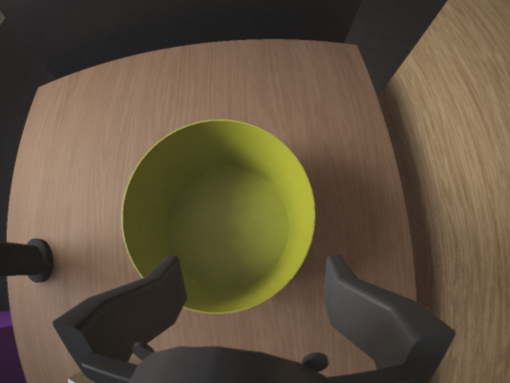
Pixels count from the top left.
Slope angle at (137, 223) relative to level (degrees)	87
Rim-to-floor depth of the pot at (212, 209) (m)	0.14
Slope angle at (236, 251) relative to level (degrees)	0
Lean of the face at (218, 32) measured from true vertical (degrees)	0
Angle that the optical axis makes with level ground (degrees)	75
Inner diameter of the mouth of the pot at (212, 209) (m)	0.21
